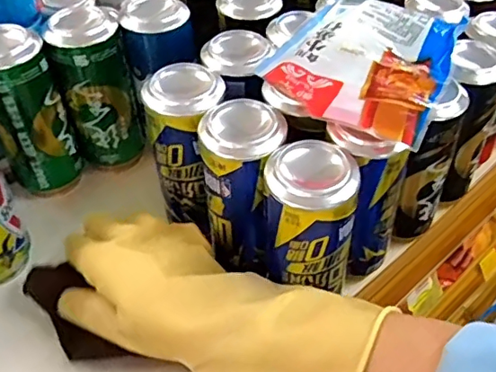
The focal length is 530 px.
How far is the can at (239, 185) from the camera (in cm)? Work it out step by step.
Opposite edges: (256, 100), (223, 267)
Actual size ~ 13.4 cm
Apparent size = sqrt((256 - 223)**2 + (267 - 100)**2) = 170 px
Depth = focal length * actual size / apparent size = 530 * 13.4 / 170 = 41.8 cm
